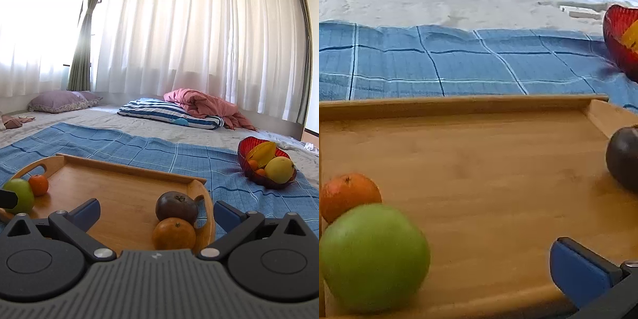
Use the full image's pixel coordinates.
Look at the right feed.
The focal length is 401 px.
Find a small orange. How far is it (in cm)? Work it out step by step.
Position in the image: (349, 194)
Edge pixels: (320, 205), (374, 183)
Apparent size = sqrt((374 - 320)**2 + (205 - 183)**2) = 58 px
True size ~ 3.8 cm
Distance = focal length * true size / apparent size = 401 * 3.8 / 58 = 26.3 cm
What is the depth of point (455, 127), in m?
0.392
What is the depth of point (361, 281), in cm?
18.3
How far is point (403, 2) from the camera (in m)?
0.924
